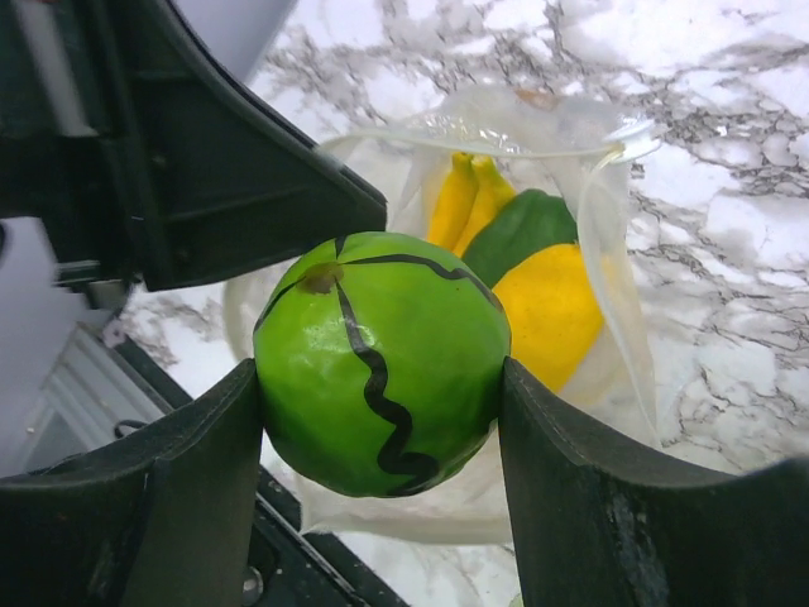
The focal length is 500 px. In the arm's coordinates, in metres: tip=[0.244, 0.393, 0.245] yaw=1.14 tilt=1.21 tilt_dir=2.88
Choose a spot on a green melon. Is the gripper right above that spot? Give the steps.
Green melon: pixel (379, 359)
Where the gripper would land: (387, 371)
Offset right in the image ≈ 0.015 m
Offset up in the image ≈ -0.004 m
Image right, in the arm's axes = (cos(yaw), sin(yaw)) = (cos(1.14), sin(1.14)) = (0.418, 0.909)
Image up, in the arm's axes = (-sin(yaw), cos(yaw)) = (-0.909, 0.418)
Move = offset right × image right + offset up × image up = 0.015 × (0.418, 0.909) + (-0.004) × (-0.909, 0.418) = (0.010, 0.012) m
Target = tip + move = (0.244, 0.393) + (0.010, 0.012) = (0.254, 0.405) m
Length of the move = √(0.010² + 0.012²) = 0.016 m
Lined up (within 0.02 m)? 0.016 < 0.02, so yes
